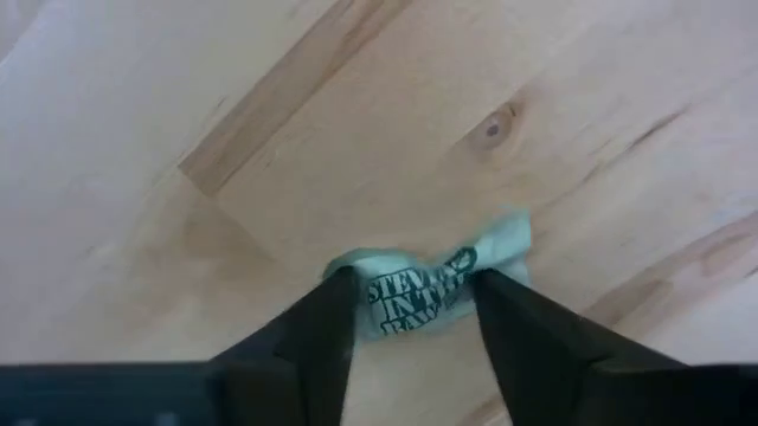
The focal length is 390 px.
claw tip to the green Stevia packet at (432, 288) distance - 0.5cm.
